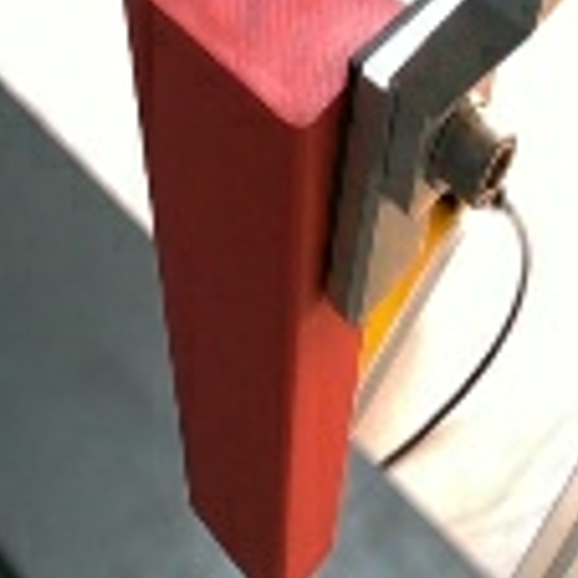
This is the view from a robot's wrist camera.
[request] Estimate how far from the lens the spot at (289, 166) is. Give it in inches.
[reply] Looks like 4.6 in.
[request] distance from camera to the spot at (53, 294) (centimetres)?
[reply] About 52.1 cm.
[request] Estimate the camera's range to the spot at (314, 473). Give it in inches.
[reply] The spot at (314, 473) sits about 7.1 in away.
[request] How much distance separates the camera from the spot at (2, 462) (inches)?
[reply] That's 17.5 in.
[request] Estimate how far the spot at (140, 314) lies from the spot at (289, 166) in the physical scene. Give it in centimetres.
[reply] That's roughly 42.3 cm.
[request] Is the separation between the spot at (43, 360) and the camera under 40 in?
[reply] Yes.
